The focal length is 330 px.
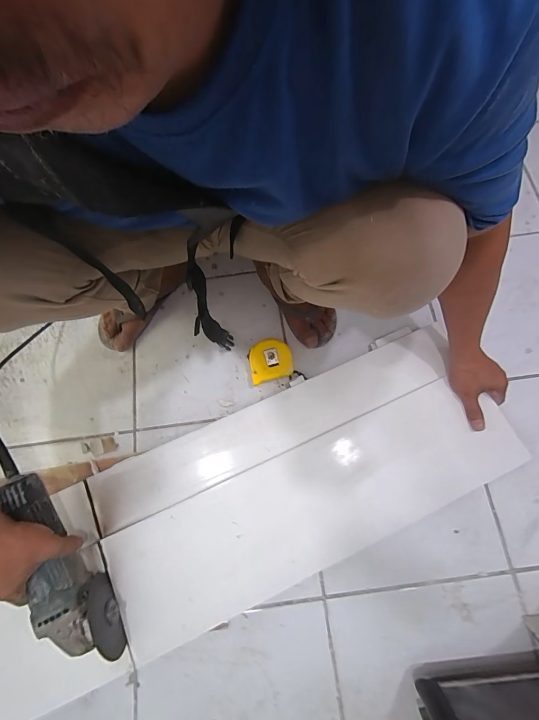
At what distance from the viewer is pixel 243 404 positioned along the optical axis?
0.607 metres

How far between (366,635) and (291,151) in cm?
62.8

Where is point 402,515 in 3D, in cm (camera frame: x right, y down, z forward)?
(21.5, 25.1, 53.1)

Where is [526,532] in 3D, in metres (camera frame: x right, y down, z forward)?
(0.403, 0.269, 0.513)

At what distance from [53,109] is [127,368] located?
0.598 meters

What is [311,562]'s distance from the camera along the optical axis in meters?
0.504

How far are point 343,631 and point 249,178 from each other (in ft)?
2.001

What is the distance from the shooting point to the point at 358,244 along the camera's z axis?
27.7cm

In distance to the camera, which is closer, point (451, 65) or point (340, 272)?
point (451, 65)

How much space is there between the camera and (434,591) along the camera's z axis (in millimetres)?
504

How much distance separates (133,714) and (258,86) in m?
0.749

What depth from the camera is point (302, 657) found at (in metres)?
0.484

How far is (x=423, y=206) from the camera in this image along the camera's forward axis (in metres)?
0.260

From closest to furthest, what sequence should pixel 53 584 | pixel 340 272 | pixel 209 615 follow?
pixel 340 272
pixel 53 584
pixel 209 615

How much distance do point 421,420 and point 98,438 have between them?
22.55 inches

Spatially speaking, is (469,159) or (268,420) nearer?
(469,159)

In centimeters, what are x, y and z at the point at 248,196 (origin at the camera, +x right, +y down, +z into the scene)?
(-1.6, -12.4, 24.9)

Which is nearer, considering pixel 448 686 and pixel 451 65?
pixel 451 65

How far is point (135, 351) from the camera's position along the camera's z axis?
2.108 feet

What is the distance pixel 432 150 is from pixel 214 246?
1.203ft

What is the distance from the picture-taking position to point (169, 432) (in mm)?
594

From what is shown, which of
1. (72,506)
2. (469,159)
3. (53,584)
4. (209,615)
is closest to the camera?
(469,159)

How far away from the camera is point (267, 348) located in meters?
0.588
